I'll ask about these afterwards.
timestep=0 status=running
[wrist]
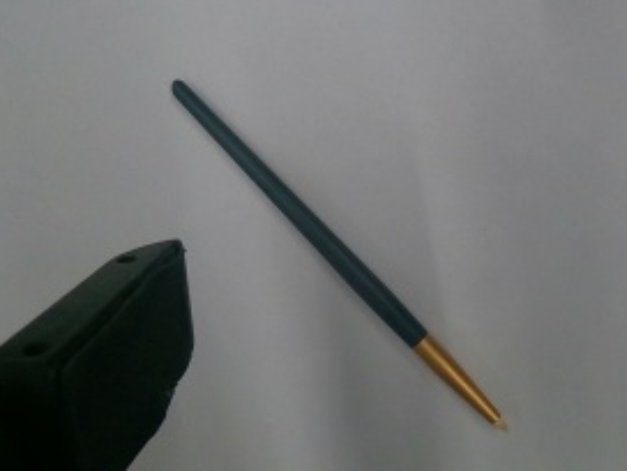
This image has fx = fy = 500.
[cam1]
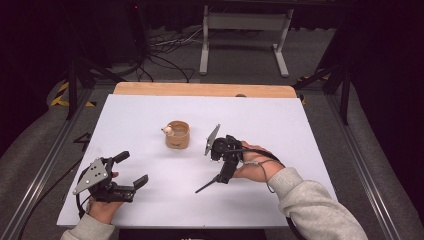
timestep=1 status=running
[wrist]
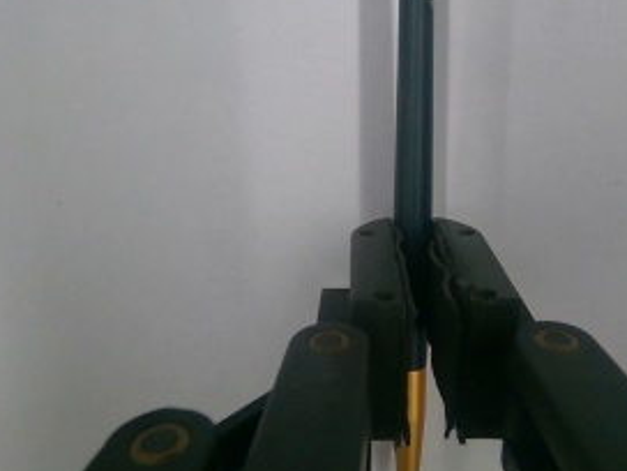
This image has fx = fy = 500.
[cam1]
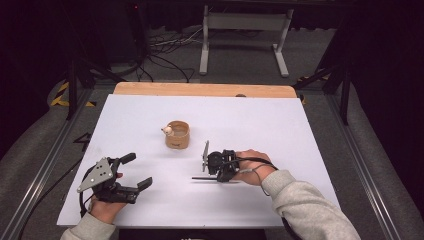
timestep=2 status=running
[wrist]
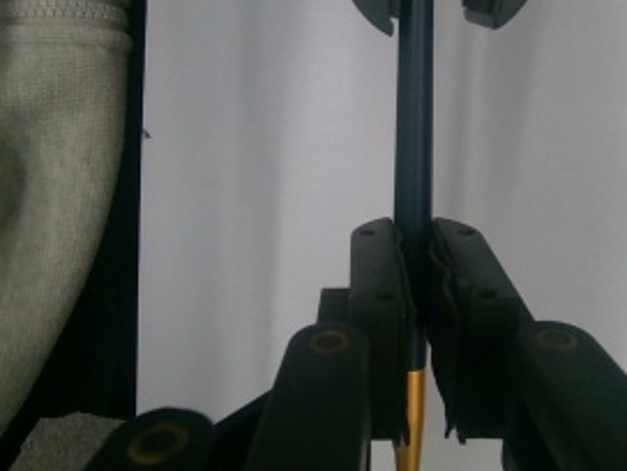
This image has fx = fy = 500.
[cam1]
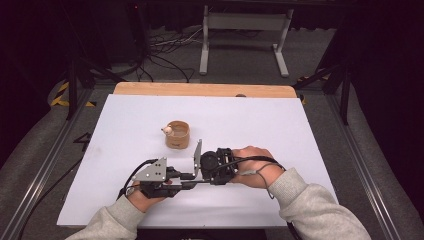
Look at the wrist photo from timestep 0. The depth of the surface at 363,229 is 16.0 centimeters.
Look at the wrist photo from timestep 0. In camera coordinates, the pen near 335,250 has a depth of 15.8 centimeters.
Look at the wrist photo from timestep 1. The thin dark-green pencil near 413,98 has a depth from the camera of 9.0 centimeters.
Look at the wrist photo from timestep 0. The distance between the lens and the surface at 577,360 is 15.7 centimeters.
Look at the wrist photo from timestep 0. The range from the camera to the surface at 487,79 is 15.5 centimeters.
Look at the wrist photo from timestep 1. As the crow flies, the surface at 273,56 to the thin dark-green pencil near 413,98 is 3.7 centimeters.
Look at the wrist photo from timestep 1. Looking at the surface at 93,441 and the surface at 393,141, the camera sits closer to the surface at 393,141.
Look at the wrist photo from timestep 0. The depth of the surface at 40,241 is 16.8 centimeters.
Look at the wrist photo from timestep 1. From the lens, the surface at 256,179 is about 11.7 centimeters away.
